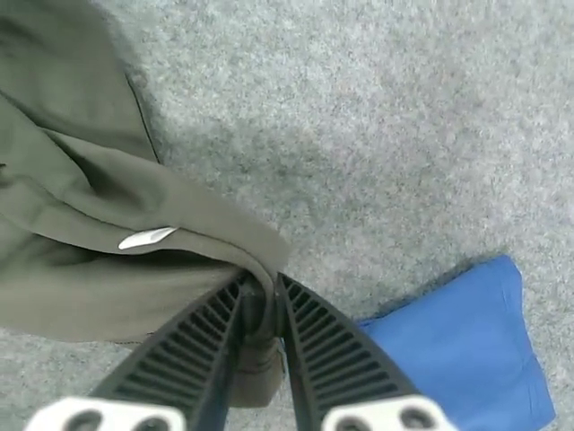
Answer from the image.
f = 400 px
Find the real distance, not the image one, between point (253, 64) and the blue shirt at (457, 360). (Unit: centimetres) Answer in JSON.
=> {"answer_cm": 24.8}
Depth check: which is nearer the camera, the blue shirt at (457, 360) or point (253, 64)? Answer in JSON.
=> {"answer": "point (253, 64)"}
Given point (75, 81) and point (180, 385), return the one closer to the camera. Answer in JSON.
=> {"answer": "point (180, 385)"}
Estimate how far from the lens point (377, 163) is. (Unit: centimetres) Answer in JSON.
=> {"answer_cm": 28.2}
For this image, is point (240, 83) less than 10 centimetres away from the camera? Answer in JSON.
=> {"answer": false}
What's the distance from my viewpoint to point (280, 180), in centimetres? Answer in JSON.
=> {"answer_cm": 26.6}
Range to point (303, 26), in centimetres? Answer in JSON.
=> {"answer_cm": 25.8}
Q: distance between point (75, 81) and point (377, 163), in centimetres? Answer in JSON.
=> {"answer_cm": 18.8}
